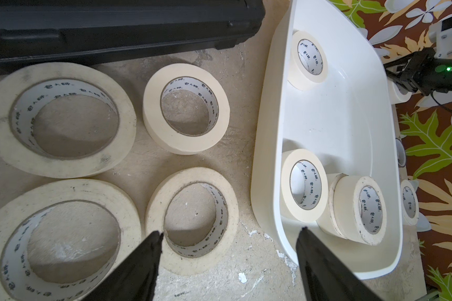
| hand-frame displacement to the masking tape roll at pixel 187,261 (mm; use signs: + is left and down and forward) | 53, 116, 58 |
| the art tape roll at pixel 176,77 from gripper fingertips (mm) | 206 |
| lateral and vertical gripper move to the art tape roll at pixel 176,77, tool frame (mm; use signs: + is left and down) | 76, -54 |
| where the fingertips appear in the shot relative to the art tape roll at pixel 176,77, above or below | below |
